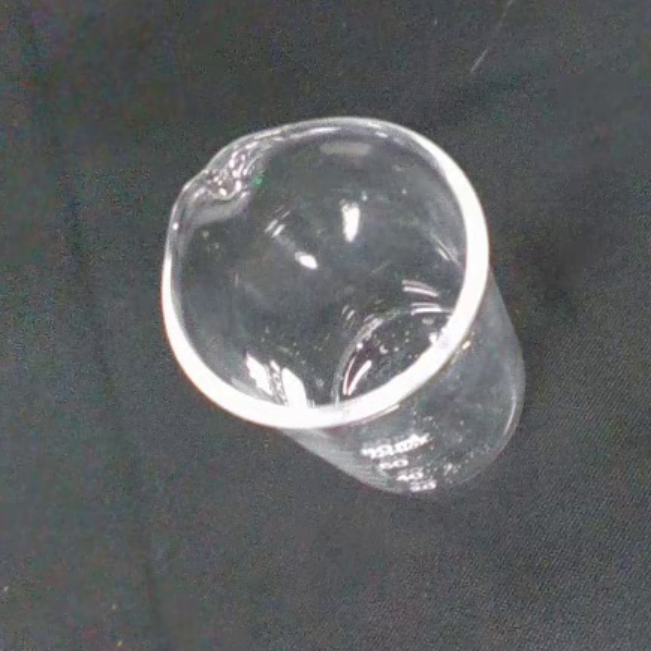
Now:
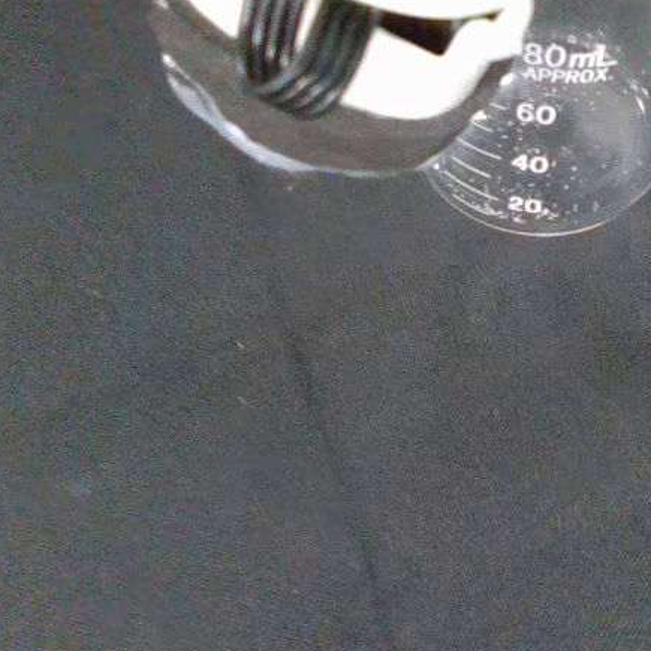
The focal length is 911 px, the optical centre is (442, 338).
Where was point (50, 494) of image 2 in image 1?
out of view
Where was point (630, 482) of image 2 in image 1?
out of view
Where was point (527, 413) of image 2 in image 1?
out of view
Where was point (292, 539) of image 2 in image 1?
out of view
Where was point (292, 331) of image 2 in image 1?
[169, 610]
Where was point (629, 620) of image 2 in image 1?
out of view
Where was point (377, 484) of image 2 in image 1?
out of view
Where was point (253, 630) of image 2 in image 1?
out of view
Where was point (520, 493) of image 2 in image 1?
out of view
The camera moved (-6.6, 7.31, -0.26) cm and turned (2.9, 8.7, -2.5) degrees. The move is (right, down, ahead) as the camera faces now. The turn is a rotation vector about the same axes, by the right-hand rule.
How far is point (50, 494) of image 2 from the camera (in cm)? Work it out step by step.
Match in image 1: out of view, so can't triangulate
Estimated depth ≈ 19.3 cm
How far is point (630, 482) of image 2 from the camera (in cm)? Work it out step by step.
Match in image 1: out of view, so can't triangulate
Estimated depth ≈ 18.9 cm
